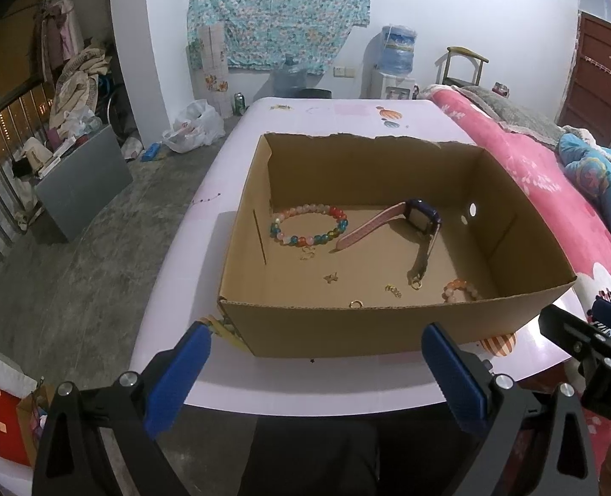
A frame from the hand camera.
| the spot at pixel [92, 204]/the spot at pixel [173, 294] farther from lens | The spot at pixel [92, 204] |
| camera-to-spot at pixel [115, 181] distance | 1182 millimeters |
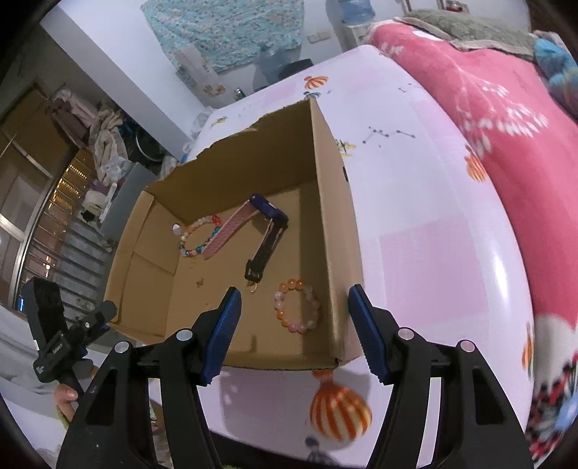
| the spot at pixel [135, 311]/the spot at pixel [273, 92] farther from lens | The spot at pixel [273, 92] |
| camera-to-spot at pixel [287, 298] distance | 226 millimeters |
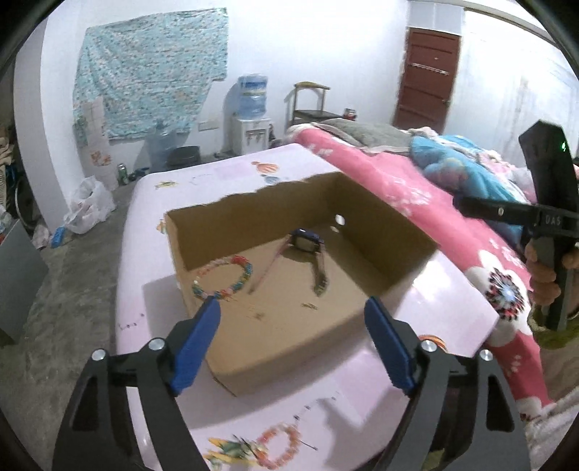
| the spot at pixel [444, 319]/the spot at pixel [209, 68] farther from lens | The spot at pixel [209, 68] |
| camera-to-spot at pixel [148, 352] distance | 63 millimeters |
